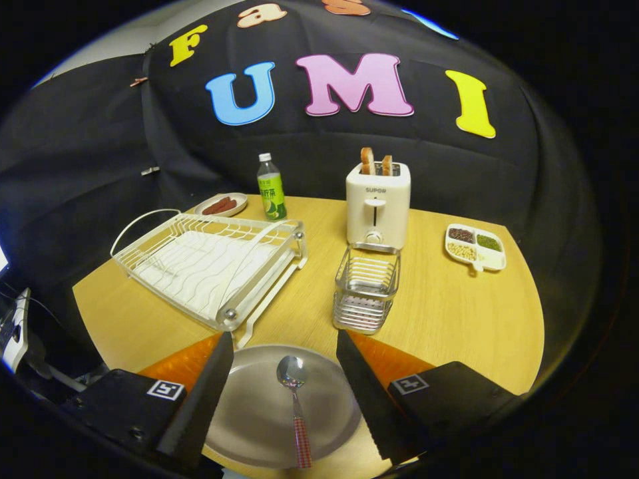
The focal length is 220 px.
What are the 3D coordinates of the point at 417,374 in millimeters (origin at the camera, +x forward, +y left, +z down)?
(71, -47, 67)

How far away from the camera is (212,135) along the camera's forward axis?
730 mm

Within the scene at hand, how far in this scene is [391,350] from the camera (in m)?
0.11

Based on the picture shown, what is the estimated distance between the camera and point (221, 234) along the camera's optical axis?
1.781 feet

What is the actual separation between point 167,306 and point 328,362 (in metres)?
0.30

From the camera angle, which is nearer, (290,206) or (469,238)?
(469,238)

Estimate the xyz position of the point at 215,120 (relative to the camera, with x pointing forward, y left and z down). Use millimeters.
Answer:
(683, 390, -562)

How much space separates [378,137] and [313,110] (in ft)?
0.74

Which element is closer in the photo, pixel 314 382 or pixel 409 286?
pixel 314 382

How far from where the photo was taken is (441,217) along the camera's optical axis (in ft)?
1.85

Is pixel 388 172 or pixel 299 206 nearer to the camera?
pixel 388 172

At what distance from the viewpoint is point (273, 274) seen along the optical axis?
0.36 m

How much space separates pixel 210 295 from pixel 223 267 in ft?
0.29

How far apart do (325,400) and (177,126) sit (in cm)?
119.2

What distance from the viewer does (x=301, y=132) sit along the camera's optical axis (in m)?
0.65

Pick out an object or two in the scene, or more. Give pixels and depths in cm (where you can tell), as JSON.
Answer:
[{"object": "small wire basket", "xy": [365, 289]}, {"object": "white toaster", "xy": [377, 206], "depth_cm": 36.7}, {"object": "divided snack tray", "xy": [475, 247]}, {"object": "grey round plate", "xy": [259, 406], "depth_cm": 16.7}, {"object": "spoon", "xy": [295, 406], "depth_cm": 17.0}, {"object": "white wire dish rack", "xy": [212, 266]}]

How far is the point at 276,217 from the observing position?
55.7 cm

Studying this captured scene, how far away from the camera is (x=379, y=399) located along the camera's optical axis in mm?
65
